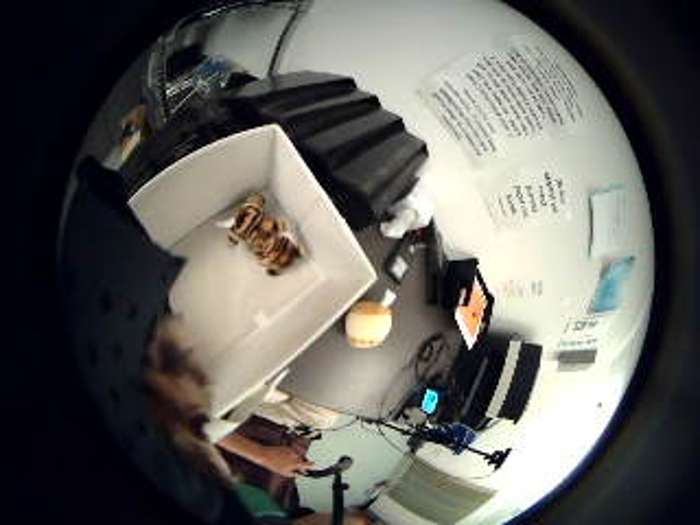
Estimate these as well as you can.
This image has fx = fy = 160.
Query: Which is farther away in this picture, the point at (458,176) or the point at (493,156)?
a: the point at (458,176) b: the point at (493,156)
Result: a
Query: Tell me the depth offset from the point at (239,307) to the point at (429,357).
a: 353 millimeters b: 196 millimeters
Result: b
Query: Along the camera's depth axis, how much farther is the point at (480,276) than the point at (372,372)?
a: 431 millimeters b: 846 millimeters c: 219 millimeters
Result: c
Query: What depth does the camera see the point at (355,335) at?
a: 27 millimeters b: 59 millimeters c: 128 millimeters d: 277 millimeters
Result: d
